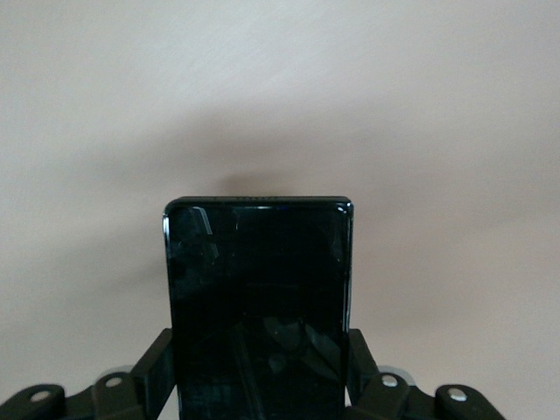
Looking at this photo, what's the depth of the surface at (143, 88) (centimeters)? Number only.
19.1
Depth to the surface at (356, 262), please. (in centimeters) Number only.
24.4
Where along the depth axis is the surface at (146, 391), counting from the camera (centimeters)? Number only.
11.7
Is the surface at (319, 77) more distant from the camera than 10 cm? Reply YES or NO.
YES
